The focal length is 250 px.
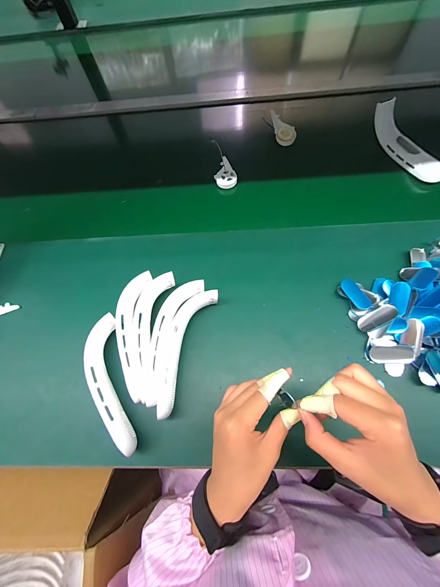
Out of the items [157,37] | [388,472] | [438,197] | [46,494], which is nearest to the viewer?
[388,472]

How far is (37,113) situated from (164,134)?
51.1 centimetres

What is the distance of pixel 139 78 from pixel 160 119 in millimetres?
522

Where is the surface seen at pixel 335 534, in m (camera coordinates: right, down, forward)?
(0.109, 0.228, 0.237)

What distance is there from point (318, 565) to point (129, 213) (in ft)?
2.019

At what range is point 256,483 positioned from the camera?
23.1 cm

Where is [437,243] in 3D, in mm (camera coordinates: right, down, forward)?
(379, -87, 437)

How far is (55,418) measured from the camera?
1.321ft

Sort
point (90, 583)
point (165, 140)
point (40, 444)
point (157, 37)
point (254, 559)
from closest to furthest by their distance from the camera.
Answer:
point (254, 559) → point (90, 583) → point (40, 444) → point (165, 140) → point (157, 37)

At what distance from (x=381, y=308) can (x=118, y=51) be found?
161.3 cm

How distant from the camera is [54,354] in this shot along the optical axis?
0.419 metres

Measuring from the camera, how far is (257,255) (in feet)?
1.454

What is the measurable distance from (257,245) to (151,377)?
10.98 inches

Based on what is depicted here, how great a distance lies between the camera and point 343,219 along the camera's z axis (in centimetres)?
59.7

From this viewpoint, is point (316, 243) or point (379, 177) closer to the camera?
point (316, 243)

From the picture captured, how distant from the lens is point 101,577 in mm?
285

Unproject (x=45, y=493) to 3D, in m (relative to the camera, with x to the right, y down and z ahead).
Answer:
(-0.248, 0.285, 0.357)

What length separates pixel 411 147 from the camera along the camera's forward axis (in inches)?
20.33

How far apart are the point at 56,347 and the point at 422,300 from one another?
587 mm

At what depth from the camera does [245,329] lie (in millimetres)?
413

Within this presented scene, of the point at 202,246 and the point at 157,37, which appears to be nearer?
the point at 202,246

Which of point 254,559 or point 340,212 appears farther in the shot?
point 340,212

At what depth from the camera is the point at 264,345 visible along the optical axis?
40.3 centimetres
